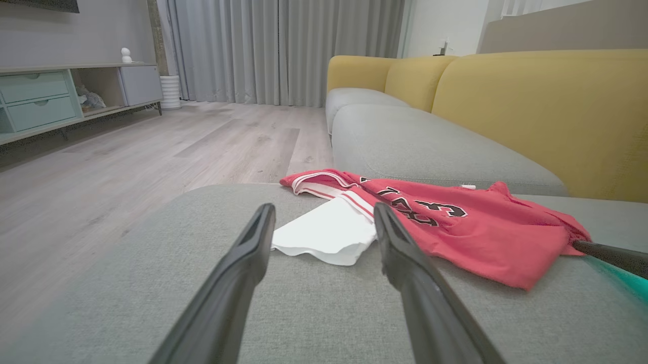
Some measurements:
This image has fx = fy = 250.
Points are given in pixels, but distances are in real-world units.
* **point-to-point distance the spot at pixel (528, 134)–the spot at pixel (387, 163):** 56.2 cm
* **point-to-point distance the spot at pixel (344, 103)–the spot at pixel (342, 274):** 156.0 cm
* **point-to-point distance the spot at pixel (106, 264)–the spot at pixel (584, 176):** 99.0 cm
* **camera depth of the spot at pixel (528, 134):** 80.1 cm
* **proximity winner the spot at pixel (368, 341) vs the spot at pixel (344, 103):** the spot at pixel (368, 341)
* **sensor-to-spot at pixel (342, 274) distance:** 23.4 cm
